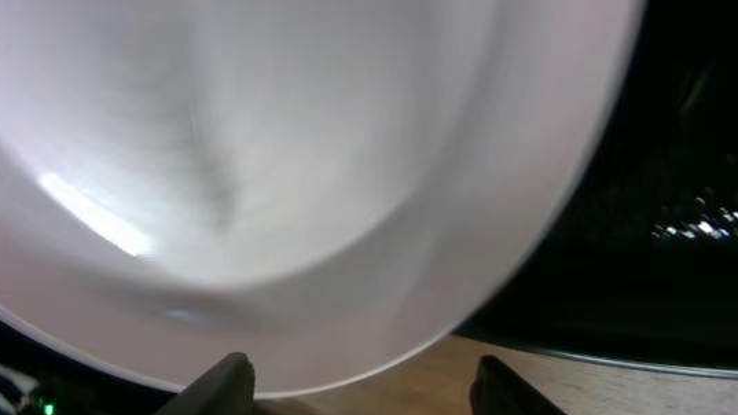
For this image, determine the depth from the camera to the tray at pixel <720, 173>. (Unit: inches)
About 3.8 inches.
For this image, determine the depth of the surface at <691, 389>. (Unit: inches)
About 5.2 inches.
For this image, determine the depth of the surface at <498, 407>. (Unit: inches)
About 3.1 inches.
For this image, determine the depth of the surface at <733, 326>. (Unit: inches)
About 3.9 inches.
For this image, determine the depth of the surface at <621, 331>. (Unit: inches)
About 4.3 inches.
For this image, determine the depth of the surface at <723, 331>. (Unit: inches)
About 3.9 inches.
